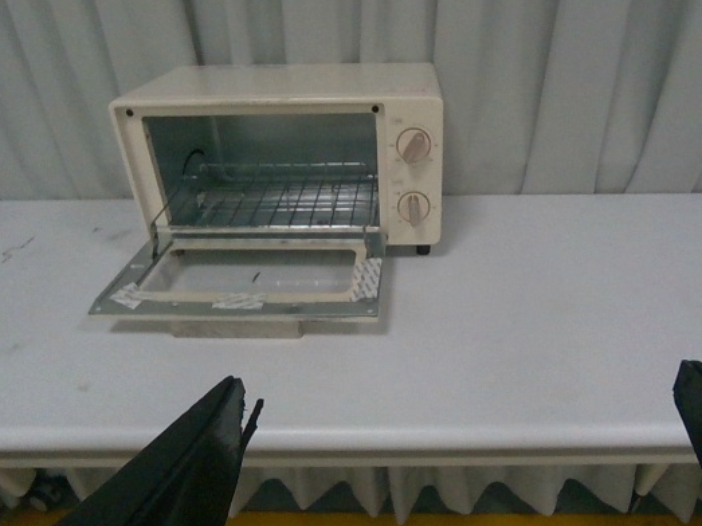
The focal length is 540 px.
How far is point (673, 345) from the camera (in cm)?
51.7
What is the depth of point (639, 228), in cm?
74.2
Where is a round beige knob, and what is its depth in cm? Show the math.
Position in the image: (414, 142)
Opposite edges: (401, 133), (425, 157)
Span in the image = √((425 − 401)² + (157 − 133)²) = 34 px
Real span ≈ 3.7 cm
Distance from the camera = focal length × real span ÷ span in the image = 540 × 3.7 ÷ 34 = 58.8 cm
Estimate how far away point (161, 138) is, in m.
0.630
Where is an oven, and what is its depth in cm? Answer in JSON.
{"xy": [277, 176], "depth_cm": 77.2}
